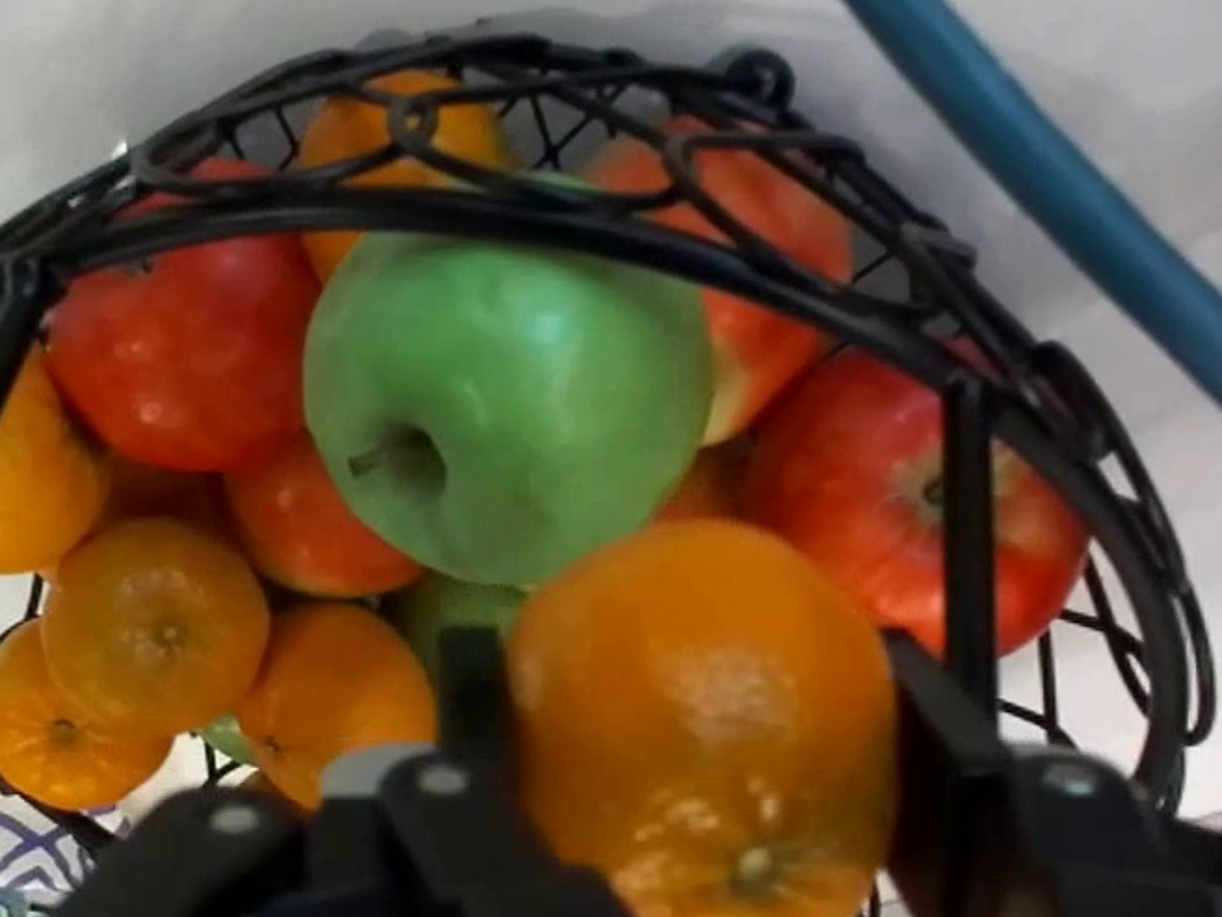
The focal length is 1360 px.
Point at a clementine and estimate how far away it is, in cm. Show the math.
Location: (711, 780)
Opposite edges: (560, 577), (869, 891)
Apparent size = sqrt((869 - 560)^2 + (891 - 577)^2) = 441 px
True size: about 4.8 cm
Distance = focal length * true size / apparent size = 1360 * 4.8 / 441 = 14.8 cm
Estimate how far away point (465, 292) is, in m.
0.22
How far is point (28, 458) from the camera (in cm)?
30.6
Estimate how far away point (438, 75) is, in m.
0.28
